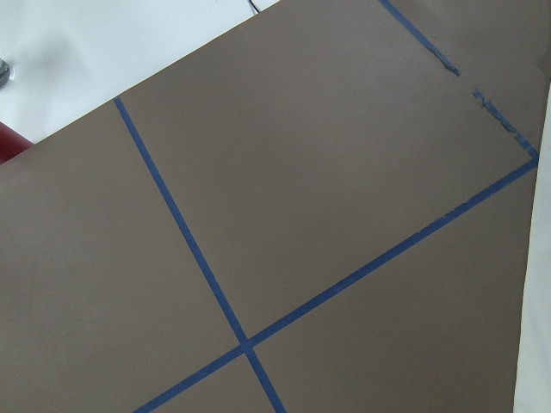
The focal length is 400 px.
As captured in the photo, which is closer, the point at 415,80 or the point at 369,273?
the point at 369,273

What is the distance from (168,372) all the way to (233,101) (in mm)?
356

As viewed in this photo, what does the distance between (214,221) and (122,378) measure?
8.18 inches

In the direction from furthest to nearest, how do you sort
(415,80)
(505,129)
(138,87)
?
(138,87) > (415,80) > (505,129)

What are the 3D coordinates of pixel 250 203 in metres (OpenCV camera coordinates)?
(-0.031, -0.007, 0.503)

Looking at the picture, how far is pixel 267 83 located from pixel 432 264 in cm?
32.0

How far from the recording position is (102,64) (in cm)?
74.3

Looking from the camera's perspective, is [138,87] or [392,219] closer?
[392,219]

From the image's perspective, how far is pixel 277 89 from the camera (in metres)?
0.551

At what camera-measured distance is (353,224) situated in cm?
47.4

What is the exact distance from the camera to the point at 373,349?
16.83 inches

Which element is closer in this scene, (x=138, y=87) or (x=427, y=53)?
(x=427, y=53)

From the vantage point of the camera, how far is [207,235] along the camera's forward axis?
49.8 centimetres

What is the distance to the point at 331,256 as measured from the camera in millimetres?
466

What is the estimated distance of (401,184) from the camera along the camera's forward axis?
0.481 metres

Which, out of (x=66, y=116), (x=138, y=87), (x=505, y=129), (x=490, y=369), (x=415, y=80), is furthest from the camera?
(x=66, y=116)

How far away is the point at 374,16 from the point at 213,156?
0.301 m

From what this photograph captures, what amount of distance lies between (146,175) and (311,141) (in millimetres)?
224

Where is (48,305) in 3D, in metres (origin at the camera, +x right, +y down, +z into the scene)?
(-0.283, 0.121, 0.498)

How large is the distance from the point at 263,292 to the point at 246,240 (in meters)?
0.067

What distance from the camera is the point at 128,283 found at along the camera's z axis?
0.492 m

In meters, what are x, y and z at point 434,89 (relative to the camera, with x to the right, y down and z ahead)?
(0.204, -0.153, 0.515)

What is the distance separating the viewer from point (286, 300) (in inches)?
18.01
